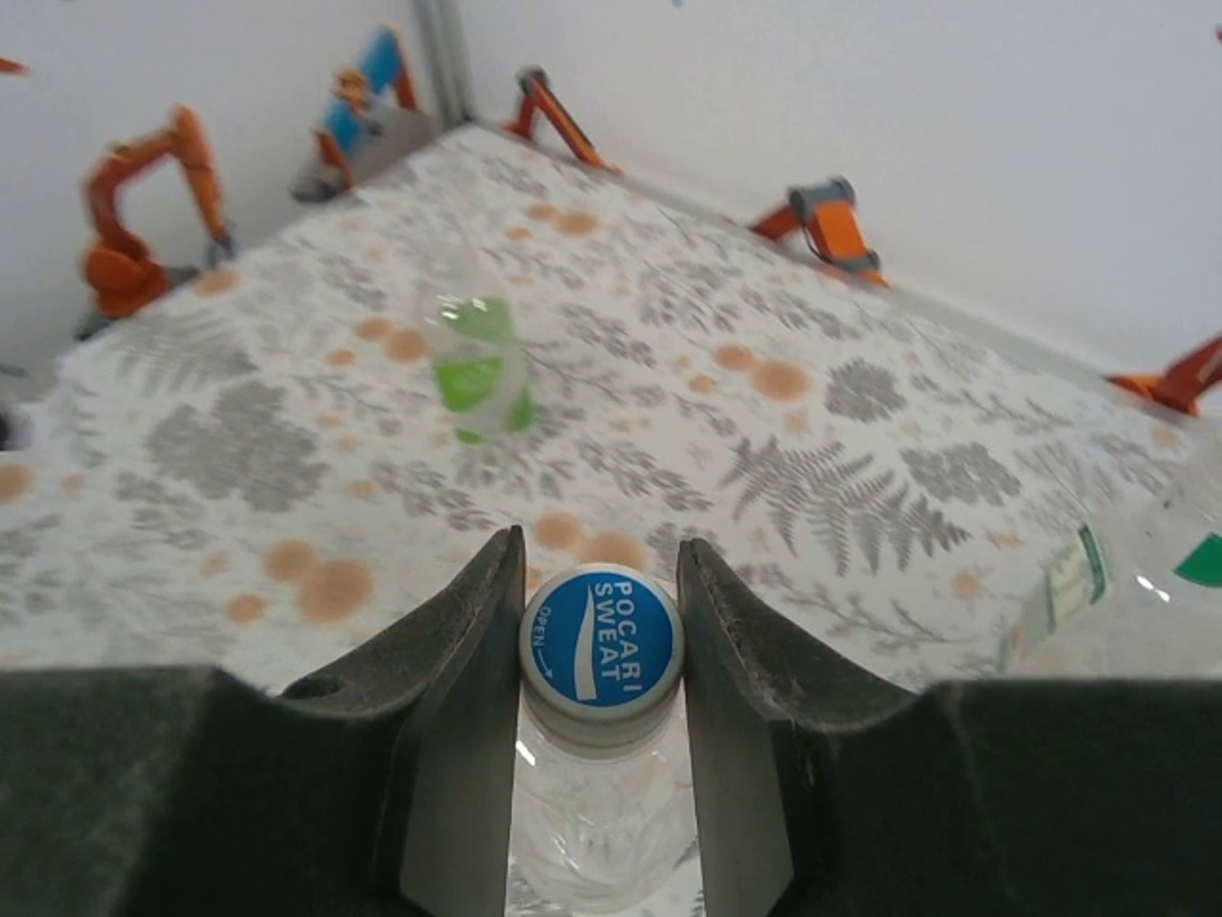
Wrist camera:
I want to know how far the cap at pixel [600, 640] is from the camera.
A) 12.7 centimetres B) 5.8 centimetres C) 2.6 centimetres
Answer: A)
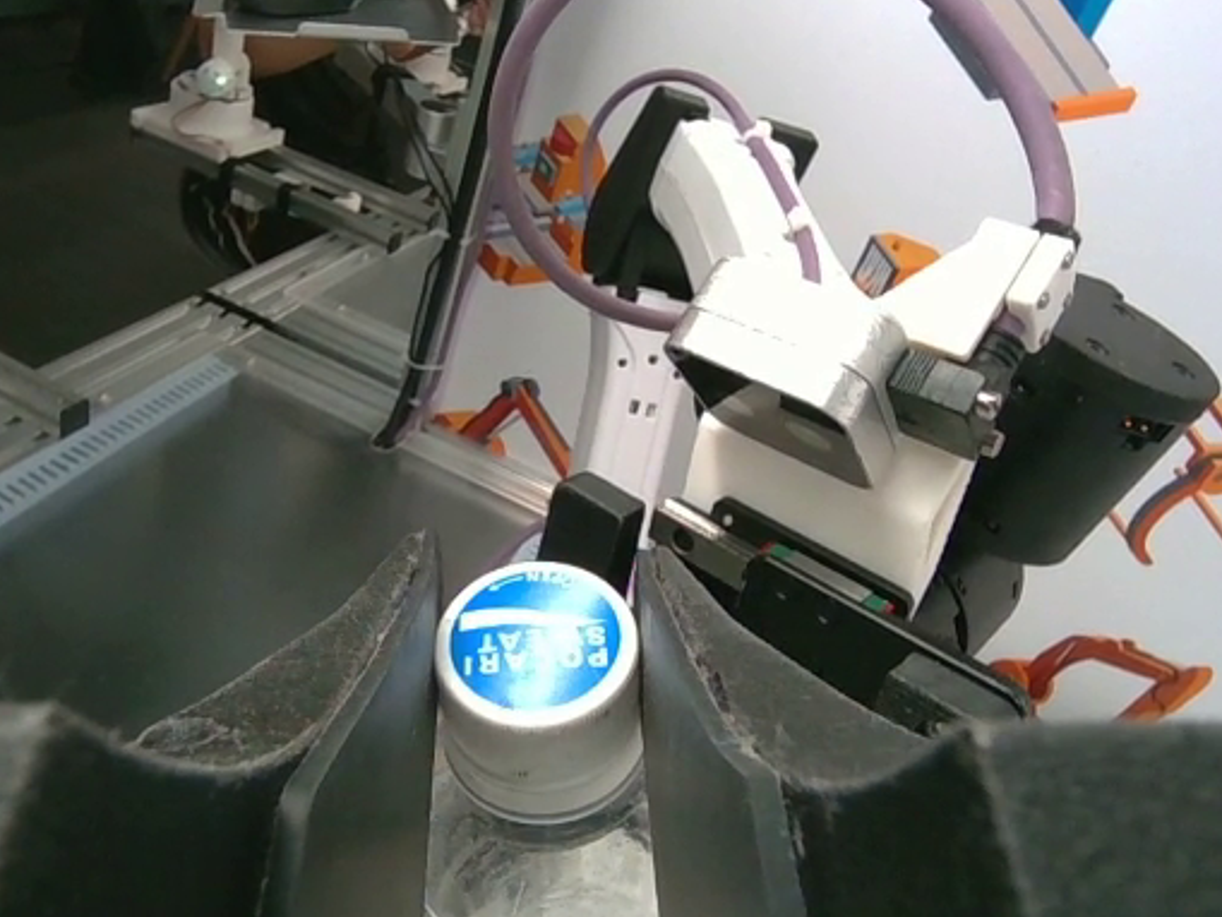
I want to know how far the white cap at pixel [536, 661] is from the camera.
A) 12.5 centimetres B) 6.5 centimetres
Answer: A)
